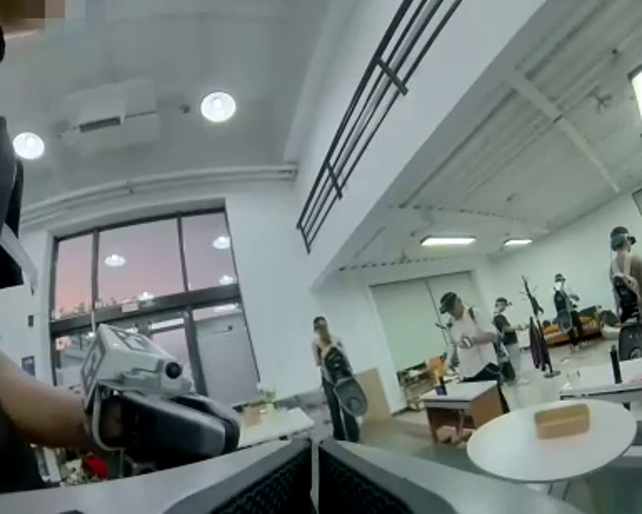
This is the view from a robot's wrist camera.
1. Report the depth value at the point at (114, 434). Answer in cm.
14.7cm
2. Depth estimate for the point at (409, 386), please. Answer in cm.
394.9cm
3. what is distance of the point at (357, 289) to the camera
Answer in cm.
467.7cm
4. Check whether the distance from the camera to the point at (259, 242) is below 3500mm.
no
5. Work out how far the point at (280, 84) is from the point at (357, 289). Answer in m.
3.797m
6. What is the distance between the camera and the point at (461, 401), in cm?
159.7cm
